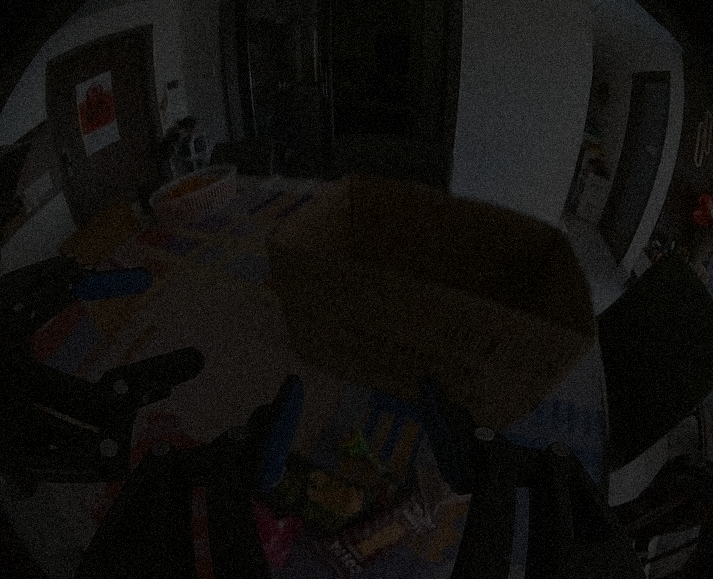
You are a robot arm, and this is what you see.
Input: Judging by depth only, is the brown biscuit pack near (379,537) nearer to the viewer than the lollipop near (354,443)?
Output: yes
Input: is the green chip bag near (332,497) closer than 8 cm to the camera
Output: no
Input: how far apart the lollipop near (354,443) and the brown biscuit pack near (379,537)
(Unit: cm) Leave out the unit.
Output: 8.3
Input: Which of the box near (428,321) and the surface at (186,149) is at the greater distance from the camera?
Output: surface at (186,149)
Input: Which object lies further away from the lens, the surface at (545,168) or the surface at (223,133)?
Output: surface at (223,133)
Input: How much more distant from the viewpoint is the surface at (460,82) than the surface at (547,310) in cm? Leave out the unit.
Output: 64.2
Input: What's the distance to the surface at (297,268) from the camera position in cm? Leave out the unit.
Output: 18.5
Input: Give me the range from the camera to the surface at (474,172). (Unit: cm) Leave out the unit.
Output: 113.6
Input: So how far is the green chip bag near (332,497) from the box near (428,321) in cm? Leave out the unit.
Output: 14.7
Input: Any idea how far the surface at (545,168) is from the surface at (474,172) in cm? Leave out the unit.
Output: 36.4
